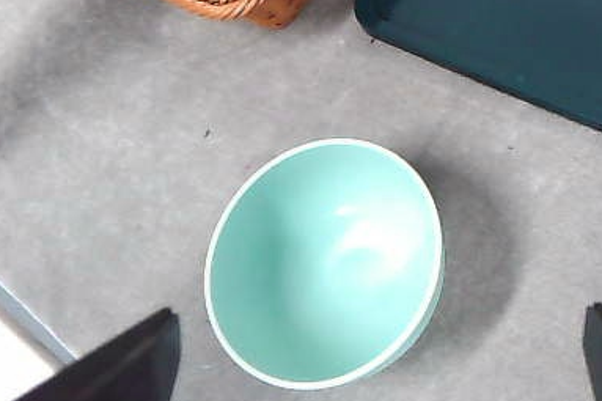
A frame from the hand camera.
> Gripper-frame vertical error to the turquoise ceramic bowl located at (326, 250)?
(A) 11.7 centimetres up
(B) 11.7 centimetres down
B
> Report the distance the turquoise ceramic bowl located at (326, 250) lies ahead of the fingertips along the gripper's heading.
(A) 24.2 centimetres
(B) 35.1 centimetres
A
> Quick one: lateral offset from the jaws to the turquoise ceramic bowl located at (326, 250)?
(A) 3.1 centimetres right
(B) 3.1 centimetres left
B
